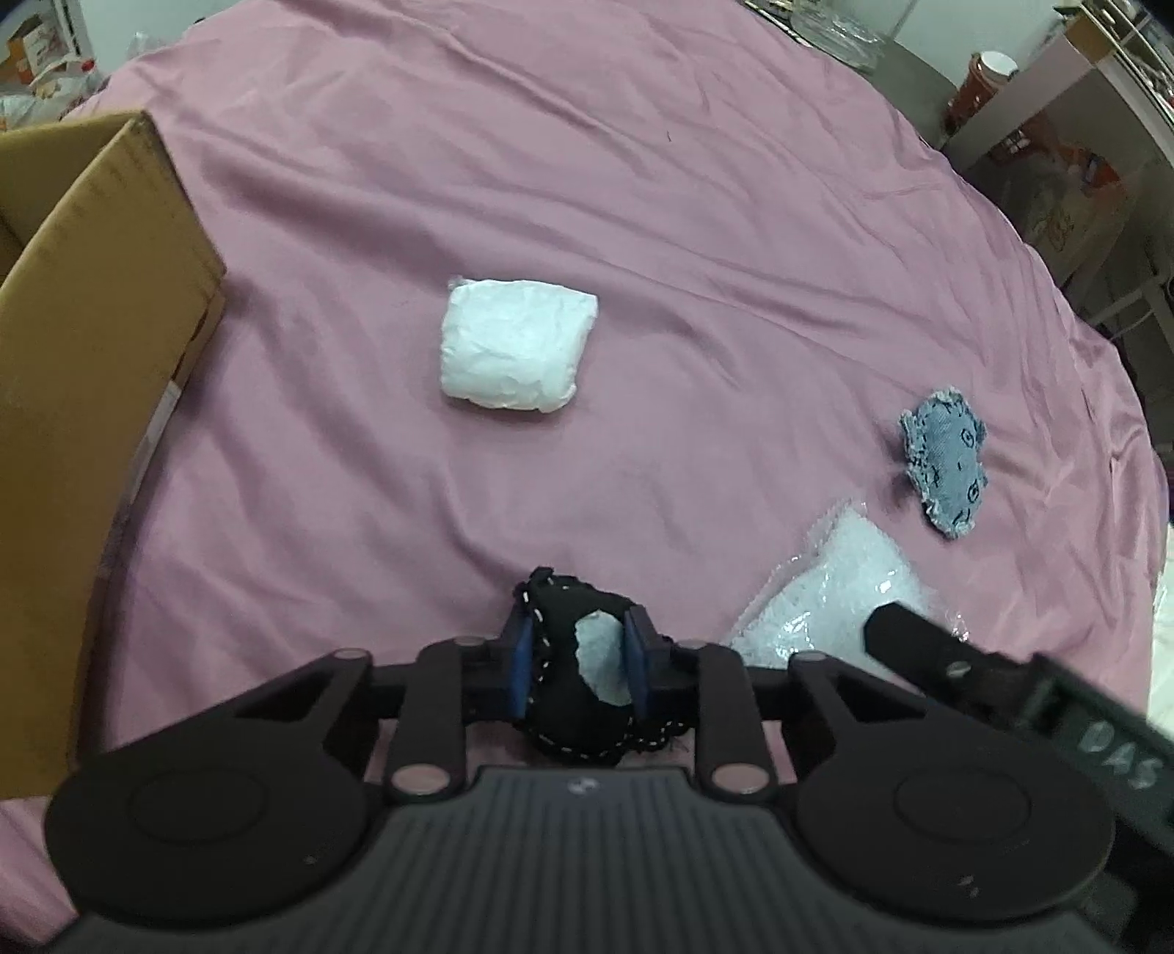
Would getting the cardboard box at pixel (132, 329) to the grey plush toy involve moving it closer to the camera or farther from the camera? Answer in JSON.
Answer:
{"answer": "farther"}
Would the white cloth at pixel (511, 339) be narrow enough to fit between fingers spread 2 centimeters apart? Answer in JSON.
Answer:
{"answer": false}
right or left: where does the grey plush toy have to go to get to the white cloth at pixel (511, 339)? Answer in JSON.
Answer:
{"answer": "left"}
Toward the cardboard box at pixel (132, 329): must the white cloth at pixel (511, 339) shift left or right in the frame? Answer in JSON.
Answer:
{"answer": "left"}
